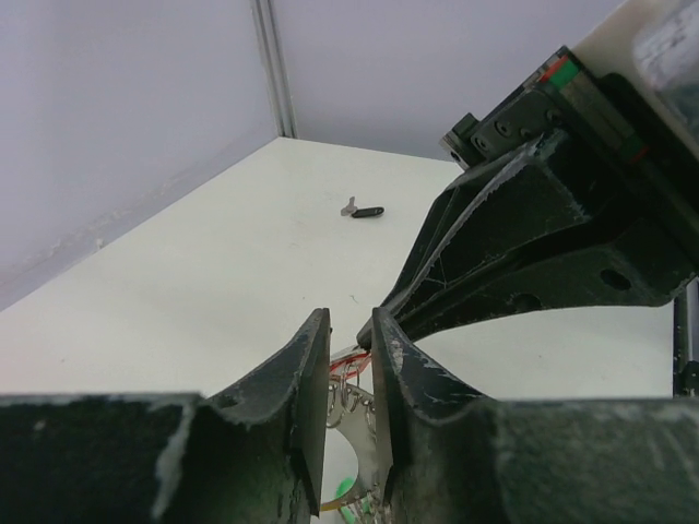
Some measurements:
depth reading for the point at column 575, row 105	3.8 inches
lens-to-point at column 560, row 270 distance	4.6 inches
depth to the point at column 500, row 149	5.1 inches
3D dist the point at column 500, row 149 to the point at column 560, row 270	1.6 inches
greater camera distance (the point at column 310, row 436, the point at column 446, row 340)	The point at column 446, row 340
the point at column 619, row 105 camera depth	3.8 inches
